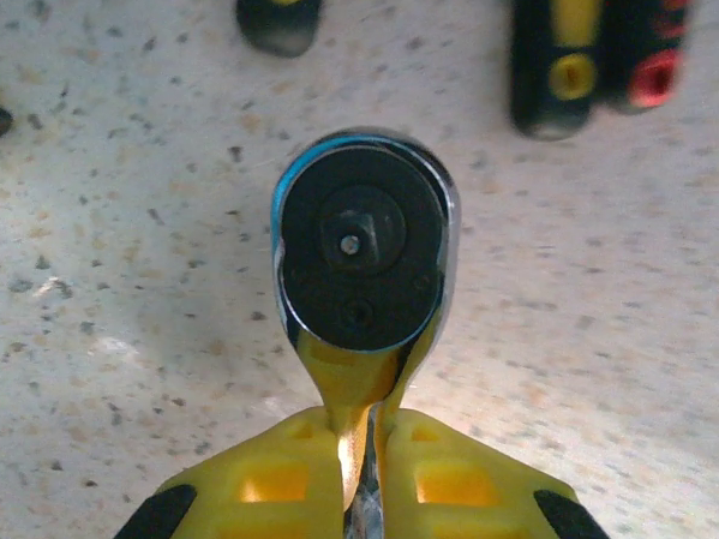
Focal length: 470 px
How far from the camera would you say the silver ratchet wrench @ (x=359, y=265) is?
The camera is 7.5 cm from the silver ratchet wrench @ (x=359, y=265).
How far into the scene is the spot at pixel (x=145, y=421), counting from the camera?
Its depth is about 10.5 cm.
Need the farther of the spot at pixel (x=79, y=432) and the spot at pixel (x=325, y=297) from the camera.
The spot at pixel (x=79, y=432).
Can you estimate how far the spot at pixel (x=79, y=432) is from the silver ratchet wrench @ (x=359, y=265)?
Straight line: 7.7 cm.
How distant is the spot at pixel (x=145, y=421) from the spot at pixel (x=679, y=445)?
I'd say 15.6 cm.
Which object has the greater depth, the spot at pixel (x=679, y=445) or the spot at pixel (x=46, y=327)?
The spot at pixel (x=679, y=445) lies farther out.
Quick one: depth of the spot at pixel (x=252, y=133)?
Its depth is about 9.5 cm.
